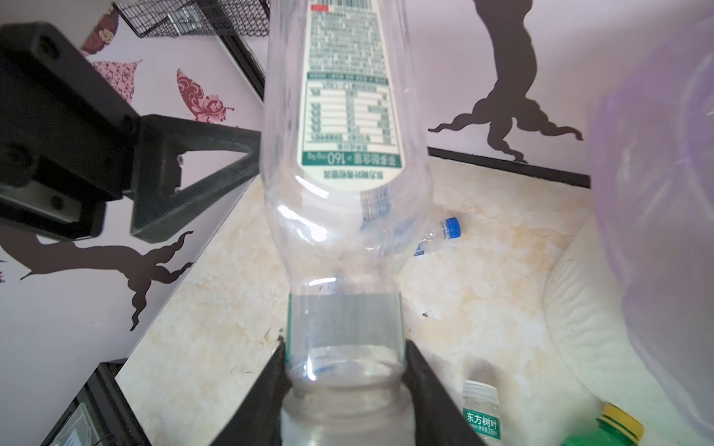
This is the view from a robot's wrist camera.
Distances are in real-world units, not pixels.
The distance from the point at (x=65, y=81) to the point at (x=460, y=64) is 18.6 inches.
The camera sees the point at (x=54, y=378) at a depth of 20.2 inches.
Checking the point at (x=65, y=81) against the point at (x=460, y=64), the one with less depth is the point at (x=65, y=81).
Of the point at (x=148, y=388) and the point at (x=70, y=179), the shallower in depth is the point at (x=70, y=179).
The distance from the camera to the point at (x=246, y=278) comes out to 21.6 inches.
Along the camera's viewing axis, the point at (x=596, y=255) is 8.2 inches out.
